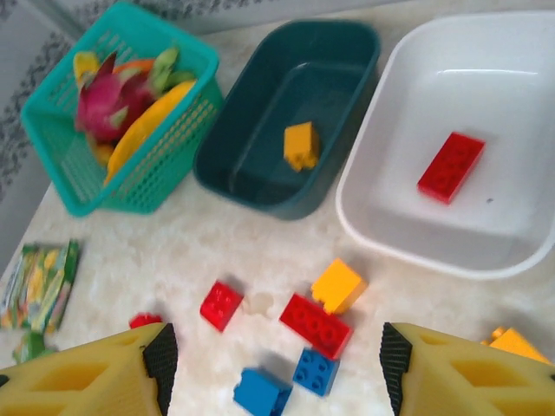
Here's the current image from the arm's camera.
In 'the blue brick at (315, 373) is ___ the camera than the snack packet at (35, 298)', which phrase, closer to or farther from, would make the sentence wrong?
farther from
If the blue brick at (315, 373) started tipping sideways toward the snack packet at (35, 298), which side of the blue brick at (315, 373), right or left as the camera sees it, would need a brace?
left
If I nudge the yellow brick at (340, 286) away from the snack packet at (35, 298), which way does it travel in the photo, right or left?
right
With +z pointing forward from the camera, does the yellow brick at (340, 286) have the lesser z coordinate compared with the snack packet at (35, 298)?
yes
